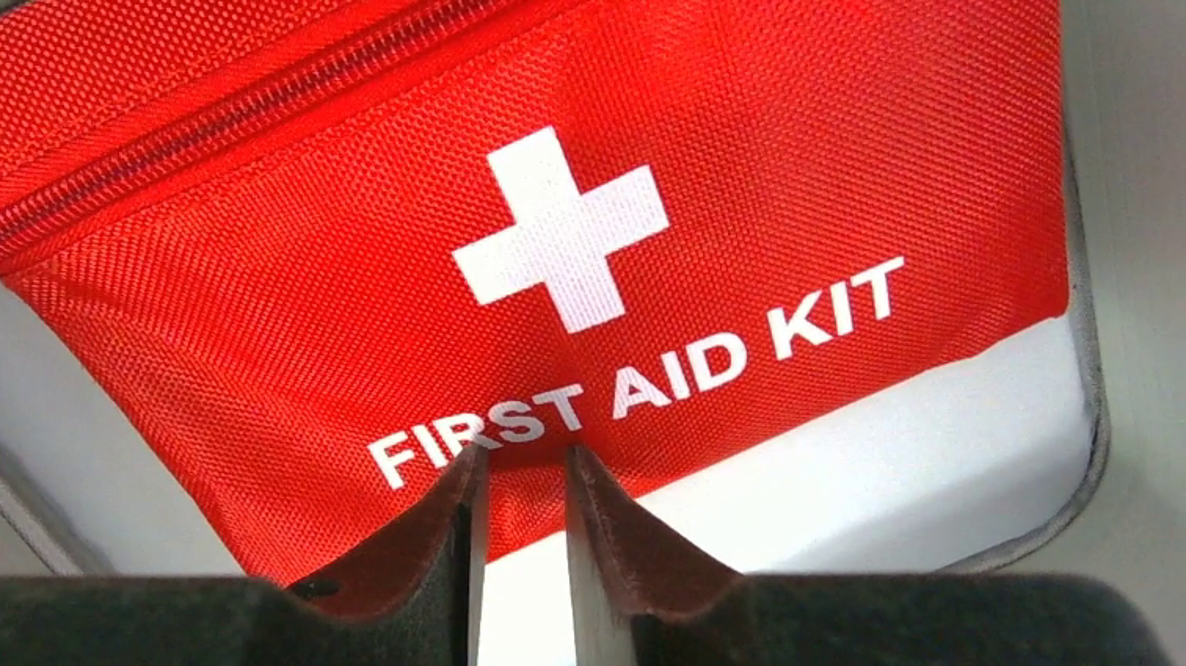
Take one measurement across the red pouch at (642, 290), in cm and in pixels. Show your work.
Physical span ≈ 21.2 cm
Endpoints: (13, 290), (1065, 290)
Span in the image = 1065 - 13 = 1052 px
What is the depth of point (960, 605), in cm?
3.4
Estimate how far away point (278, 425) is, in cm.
13.7
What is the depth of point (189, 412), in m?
0.135
